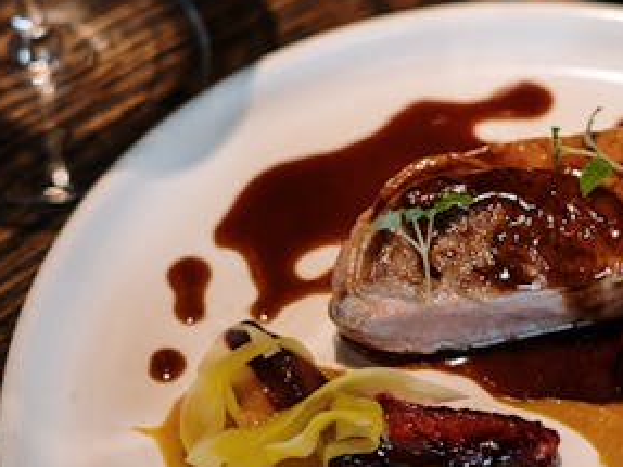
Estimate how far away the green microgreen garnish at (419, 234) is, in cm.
61.7
